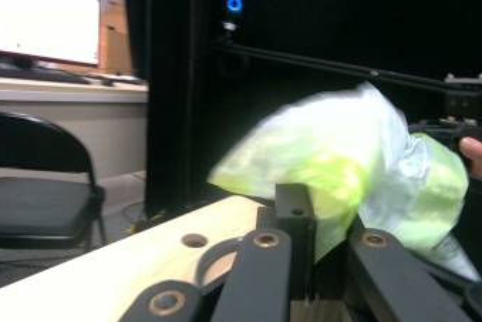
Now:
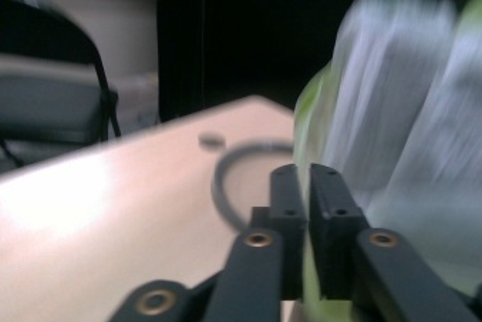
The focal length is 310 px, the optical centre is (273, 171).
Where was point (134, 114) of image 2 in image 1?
[120, 210]
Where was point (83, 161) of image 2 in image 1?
[69, 271]
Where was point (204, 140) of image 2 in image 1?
[187, 242]
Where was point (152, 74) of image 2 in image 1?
[140, 173]
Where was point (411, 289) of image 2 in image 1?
on the gripper
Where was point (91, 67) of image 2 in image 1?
[82, 173]
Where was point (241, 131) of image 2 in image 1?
[222, 230]
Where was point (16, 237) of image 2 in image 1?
out of view
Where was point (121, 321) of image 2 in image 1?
on the gripper
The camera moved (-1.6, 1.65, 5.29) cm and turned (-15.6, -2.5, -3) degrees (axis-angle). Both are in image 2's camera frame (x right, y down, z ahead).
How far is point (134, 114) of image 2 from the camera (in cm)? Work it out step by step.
In image 1: (120, 210)
Lens distortion: small
Corrected for the turn = (120, 210) rotated by (15.6, 2.5, 3) degrees = (136, 117)
Shift in y = 117 − 114 = 3 px, too small to triangulate
Depth by eye ≈ 183.3 cm
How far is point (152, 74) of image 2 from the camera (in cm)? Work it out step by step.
In image 1: (140, 173)
Lens distortion: small
Corrected for the turn = (140, 173) rotated by (15.6, 2.5, 3) degrees = (153, 80)
Shift in y = 80 − 74 = 6 px, too small to triangulate
Depth by eye ≈ 171.2 cm
